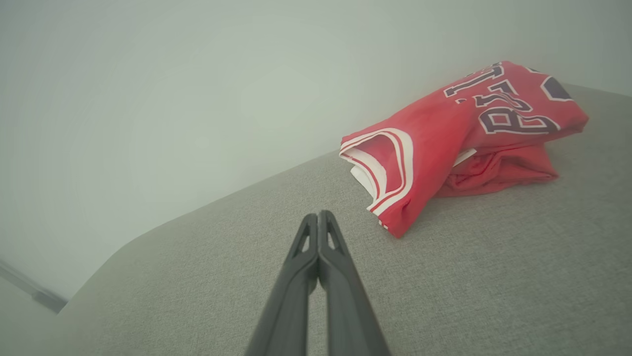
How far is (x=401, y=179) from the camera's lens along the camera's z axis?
237 mm

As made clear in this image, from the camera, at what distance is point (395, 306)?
19.5 centimetres

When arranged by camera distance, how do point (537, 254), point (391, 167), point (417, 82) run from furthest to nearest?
1. point (417, 82)
2. point (391, 167)
3. point (537, 254)

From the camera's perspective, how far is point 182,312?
0.988ft

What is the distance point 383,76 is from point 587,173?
461mm

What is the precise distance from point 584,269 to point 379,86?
538 mm

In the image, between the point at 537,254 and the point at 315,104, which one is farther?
the point at 315,104

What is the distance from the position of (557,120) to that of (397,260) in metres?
0.184

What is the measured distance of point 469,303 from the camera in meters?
0.173

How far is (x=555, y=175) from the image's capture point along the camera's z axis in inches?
8.41

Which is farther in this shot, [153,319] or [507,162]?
[153,319]

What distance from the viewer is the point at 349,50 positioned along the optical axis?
0.557 metres

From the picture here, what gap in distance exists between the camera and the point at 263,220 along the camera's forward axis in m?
0.387

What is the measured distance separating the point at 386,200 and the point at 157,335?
1.028 ft

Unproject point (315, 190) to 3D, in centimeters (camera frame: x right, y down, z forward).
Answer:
(-0.1, -1.1, 38.7)

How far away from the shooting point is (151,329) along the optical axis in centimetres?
30.5

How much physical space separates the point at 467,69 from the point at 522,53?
120 mm

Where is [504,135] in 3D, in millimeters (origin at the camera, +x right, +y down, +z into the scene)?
(170, -55, 215)

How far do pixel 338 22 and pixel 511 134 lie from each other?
47.3 cm

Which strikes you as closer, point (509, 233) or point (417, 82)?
point (509, 233)

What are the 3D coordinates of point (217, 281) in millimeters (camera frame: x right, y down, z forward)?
(-128, 110, 316)

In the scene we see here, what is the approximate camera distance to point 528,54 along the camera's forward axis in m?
0.522

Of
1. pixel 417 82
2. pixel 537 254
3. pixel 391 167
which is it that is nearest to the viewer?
pixel 537 254
